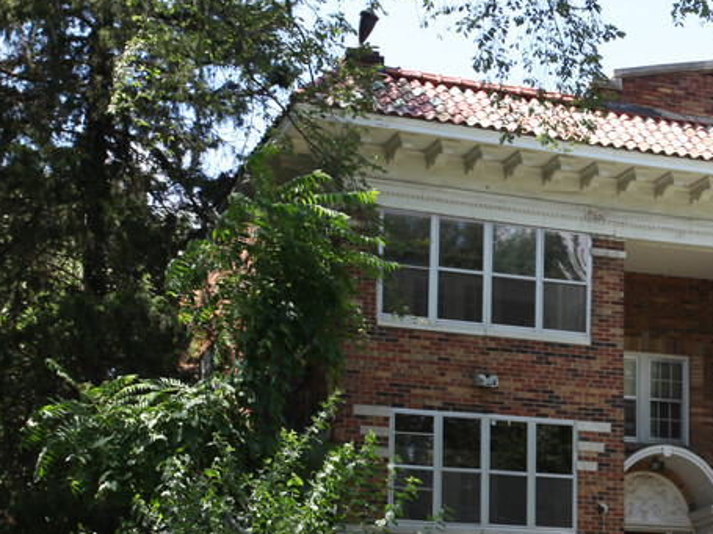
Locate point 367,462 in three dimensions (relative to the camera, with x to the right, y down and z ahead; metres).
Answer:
(0.11, 1.96, 16.47)

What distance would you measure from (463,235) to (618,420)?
139 inches

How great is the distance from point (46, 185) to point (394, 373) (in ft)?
17.7

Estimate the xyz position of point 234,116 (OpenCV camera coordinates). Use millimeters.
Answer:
(-1596, -1985, 22369)

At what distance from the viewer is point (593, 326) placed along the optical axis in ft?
79.0

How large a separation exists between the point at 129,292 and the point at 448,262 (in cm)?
465

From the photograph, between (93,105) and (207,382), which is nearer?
(207,382)

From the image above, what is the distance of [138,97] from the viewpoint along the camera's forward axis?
21453mm

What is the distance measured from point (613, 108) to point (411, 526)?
7.28 meters

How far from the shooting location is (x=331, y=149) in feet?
64.0

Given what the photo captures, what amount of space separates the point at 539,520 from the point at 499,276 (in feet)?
11.8

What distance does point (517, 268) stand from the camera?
23992mm

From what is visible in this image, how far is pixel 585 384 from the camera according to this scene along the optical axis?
23886 millimetres

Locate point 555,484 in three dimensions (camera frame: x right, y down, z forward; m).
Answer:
(2.85, 3.13, 23.40)

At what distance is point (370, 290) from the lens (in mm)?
23423

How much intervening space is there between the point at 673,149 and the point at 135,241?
7.70m

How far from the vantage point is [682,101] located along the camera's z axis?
26378mm

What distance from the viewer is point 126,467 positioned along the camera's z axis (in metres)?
17.7

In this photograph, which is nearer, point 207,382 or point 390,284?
point 207,382

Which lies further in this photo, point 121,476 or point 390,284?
point 390,284

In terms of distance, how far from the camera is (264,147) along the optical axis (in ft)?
64.6
